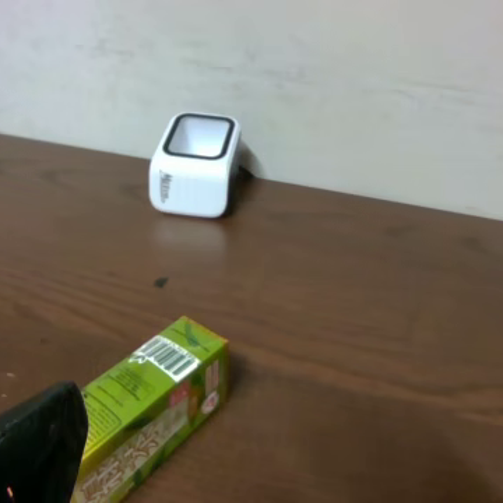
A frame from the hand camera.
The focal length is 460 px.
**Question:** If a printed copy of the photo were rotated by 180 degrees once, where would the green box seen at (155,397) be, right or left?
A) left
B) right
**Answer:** B

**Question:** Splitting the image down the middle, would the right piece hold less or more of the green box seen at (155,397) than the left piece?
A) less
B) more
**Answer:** A

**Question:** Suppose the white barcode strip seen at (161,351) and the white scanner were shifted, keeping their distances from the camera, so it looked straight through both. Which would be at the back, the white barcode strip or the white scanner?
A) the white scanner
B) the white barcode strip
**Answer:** A

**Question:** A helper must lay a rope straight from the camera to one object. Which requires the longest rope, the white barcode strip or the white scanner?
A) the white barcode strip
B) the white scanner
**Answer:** B

